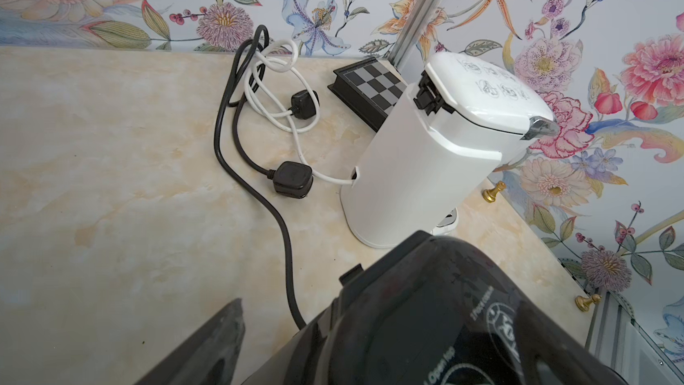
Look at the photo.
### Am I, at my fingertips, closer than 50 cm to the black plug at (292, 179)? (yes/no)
Yes.

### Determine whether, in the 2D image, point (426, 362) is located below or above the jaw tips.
Below.

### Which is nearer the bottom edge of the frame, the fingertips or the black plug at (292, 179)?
The fingertips.

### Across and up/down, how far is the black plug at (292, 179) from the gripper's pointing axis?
Left 4.3 in; down 3.3 in.

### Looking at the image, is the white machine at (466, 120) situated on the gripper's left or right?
Right.

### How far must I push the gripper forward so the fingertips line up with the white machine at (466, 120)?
Approx. 6.9 in.

